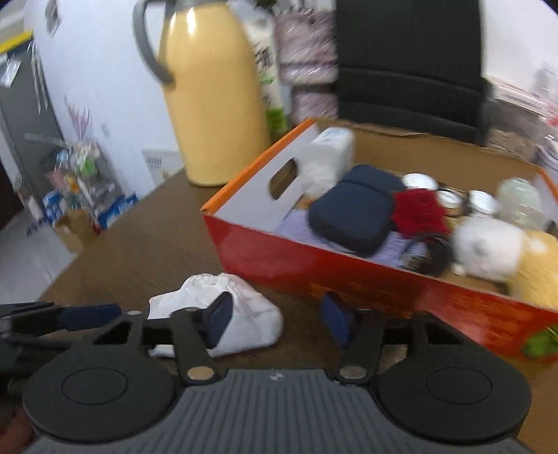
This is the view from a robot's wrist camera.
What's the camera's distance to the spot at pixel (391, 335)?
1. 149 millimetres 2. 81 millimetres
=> 2
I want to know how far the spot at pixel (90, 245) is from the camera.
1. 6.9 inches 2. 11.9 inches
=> 2
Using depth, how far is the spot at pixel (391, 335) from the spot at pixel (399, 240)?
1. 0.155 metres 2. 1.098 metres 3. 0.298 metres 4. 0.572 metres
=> 1
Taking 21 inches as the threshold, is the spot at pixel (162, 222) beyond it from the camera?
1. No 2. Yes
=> 1
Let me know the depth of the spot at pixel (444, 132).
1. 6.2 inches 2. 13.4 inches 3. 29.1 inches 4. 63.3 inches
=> 2
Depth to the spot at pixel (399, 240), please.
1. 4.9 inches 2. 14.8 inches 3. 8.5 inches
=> 3
